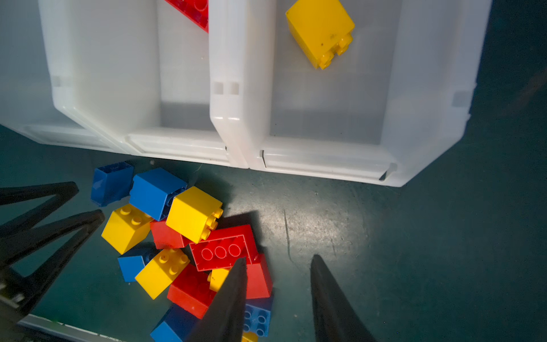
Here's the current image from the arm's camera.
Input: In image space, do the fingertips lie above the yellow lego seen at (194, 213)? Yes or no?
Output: No
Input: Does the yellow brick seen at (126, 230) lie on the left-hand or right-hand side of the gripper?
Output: Left
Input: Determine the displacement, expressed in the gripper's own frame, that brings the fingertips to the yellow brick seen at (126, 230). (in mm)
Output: 156 mm to the left, 68 mm down, 91 mm forward
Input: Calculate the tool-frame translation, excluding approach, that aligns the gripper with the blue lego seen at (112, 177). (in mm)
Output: 171 mm to the left, 21 mm down
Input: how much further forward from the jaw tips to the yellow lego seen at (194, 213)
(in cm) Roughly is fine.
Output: 8 cm
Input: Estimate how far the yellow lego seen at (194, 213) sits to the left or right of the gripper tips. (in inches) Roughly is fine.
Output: 3 in to the left
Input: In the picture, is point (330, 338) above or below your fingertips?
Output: Below
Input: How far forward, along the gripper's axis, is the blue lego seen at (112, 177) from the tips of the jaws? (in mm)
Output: 117 mm
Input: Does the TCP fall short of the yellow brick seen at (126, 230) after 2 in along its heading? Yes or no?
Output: Yes
